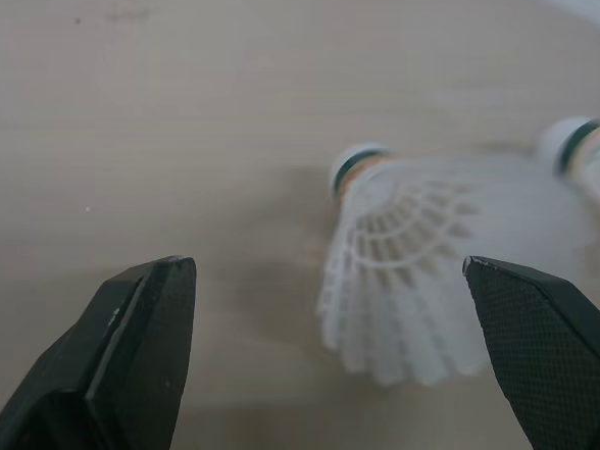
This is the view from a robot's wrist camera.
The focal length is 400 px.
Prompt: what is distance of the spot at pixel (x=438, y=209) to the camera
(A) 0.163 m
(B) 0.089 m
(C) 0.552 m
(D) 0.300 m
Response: (A) 0.163 m

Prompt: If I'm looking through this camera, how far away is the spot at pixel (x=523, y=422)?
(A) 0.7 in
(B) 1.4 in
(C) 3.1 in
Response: (C) 3.1 in

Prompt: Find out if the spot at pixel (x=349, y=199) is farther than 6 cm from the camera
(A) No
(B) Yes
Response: (B) Yes

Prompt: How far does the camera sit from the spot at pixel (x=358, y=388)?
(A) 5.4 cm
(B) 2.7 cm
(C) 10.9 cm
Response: (C) 10.9 cm

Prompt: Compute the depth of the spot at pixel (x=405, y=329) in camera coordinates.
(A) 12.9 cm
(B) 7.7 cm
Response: (A) 12.9 cm

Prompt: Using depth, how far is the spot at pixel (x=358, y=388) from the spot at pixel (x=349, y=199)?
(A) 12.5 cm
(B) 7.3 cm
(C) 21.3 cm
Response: (B) 7.3 cm

